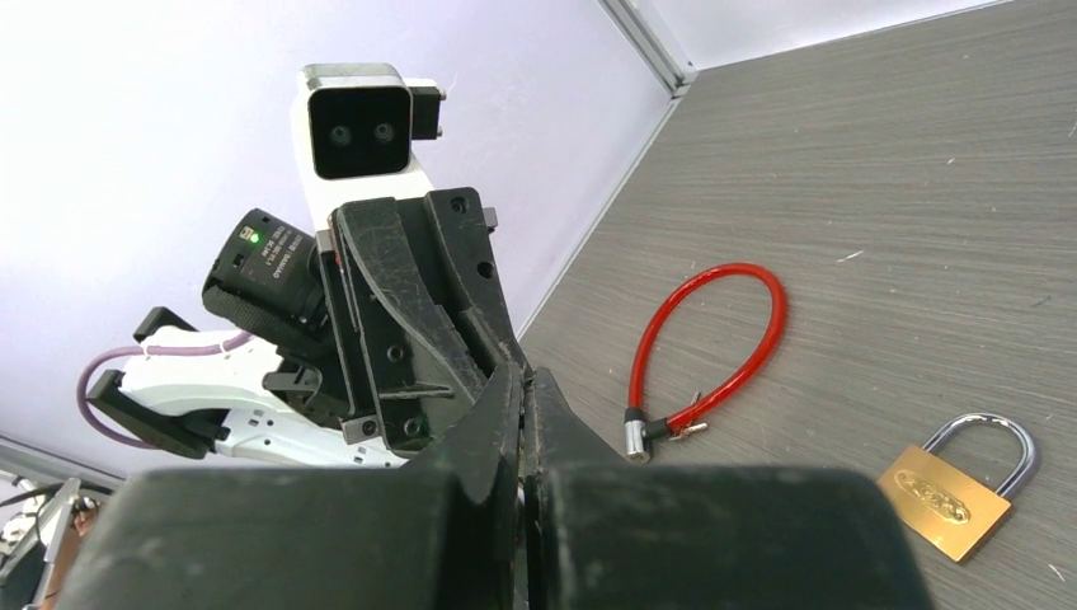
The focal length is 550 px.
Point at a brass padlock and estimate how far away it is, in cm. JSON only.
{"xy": [948, 507], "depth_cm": 35.8}
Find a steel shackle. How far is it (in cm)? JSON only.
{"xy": [1023, 473], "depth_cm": 34.8}
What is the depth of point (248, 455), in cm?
50.8
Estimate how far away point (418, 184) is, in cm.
24.2
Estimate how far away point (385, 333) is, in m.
0.21
